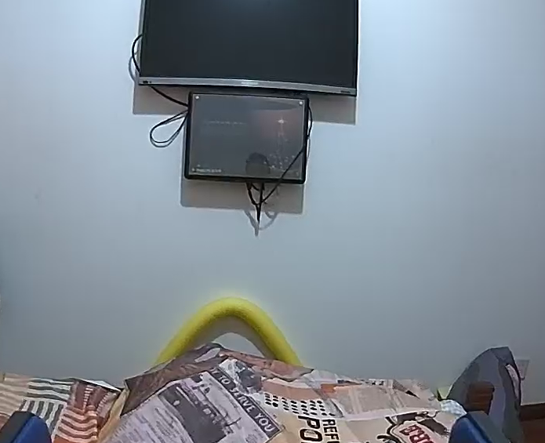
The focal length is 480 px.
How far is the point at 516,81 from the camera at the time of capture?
173.0 cm

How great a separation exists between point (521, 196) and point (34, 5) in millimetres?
2014

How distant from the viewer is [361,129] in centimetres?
167.6

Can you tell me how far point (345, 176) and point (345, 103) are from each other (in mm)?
257

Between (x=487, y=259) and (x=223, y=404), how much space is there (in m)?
1.35

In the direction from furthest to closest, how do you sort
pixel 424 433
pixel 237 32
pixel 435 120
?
pixel 435 120 → pixel 237 32 → pixel 424 433

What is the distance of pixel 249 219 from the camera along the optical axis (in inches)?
65.30

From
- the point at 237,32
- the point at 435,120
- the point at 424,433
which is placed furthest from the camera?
the point at 435,120

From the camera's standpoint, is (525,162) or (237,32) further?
(525,162)

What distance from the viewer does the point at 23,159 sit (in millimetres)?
1554

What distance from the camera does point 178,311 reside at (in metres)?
1.65

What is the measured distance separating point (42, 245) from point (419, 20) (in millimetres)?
1612

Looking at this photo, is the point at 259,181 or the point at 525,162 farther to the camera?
the point at 525,162

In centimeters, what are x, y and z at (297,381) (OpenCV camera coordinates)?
(5.2, 31.5, 91.7)

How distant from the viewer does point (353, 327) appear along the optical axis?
5.672ft

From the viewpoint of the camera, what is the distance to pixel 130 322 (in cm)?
163.4

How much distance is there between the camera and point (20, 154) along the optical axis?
1550mm

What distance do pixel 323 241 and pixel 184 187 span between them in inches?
20.33

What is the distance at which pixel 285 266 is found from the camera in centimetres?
168.4

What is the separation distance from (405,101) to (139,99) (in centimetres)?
94.0

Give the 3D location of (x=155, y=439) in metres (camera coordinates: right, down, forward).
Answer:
(-0.195, 0.362, 0.731)

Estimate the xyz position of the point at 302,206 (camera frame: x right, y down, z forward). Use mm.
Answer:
(103, -53, 1675)
